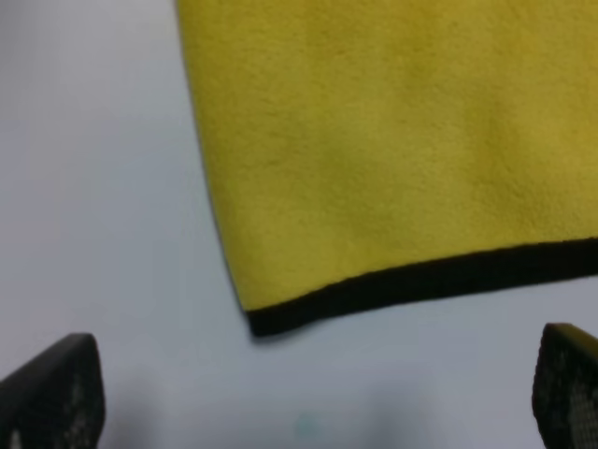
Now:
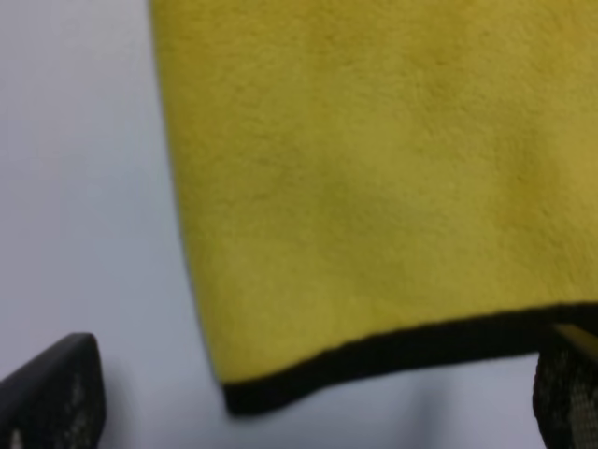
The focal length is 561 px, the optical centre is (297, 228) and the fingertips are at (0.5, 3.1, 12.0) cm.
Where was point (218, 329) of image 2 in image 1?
[242, 269]
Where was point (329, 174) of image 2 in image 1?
[328, 143]
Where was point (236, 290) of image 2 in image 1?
[256, 238]
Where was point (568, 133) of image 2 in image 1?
[527, 103]
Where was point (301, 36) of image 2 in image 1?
[301, 32]
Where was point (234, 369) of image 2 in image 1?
[256, 299]
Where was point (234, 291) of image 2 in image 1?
[254, 238]
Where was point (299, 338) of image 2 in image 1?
[307, 275]
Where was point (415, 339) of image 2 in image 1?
[405, 276]
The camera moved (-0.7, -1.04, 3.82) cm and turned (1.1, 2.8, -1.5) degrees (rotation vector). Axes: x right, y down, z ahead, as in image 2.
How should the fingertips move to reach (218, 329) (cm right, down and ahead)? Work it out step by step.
Same point in image 1: (242, 269)
Lens distortion: small
Corrected for the turn = (242, 269) rotated by (-1.1, -2.8, 1.5) degrees = (213, 278)
Parallax in y = 278 − 329 = -51 px
Pixels from centre = 278 − 228 = 50 px
Depth = (focal length × move down − pixels from centre × move ahead) / parallax = (561 × (-1.04) − 50 × 3.82) / (-51) = (-583.44 − 191) / (-51) = -774.44 / (-51) = 15.2 cm
Right of the camera = (x − centre x) × depth / focal length = (218 − 297) × 15.2 / 561 = -2.1 cm
Down from the camera = (y − centre y) × depth / focal length = (329 − 228) × 15.2 / 561 = 2.7 cm
Offset = (right, down, depth) − fingertips = (-2.1, 2.7, 15.2) − (0.5, 3.1, 12.0) = (-2.6, -0.4, 3.2) cm
Between the fingers? no
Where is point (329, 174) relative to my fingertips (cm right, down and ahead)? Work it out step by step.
Same point in image 1: (328, 143)
Lens distortion: small
Corrected for the turn = (328, 143) rotated by (-1.1, -2.8, 1.5) degrees = (303, 155)
Parallax in x = 303 − 329 = -26 px
Pixels from centre = 303 − 297 = 6 px
Depth = (focal length × move right − pixels from centre × move ahead) / parallax = (561 × (-0.7) − 6 × 3.82) / (-26) = (-392.7 − 22.92) / (-26) = -415.62 / (-26) = 16.0 cm
Right of the camera = (x − centre x) × depth / focal length = (329 − 297) × 16.0 / 561 = 0.9 cm
Down from the camera = (y − centre y) × depth / focal length = (174 − 228) × 16.0 / 561 = -1.5 cm
Offset = (right, down, depth) − fingertips = (0.9, -1.5, 16.0) − (0.5, 3.1, 12.0) = (0.4, -4.6, 4.0) cm
Between the fingers? no
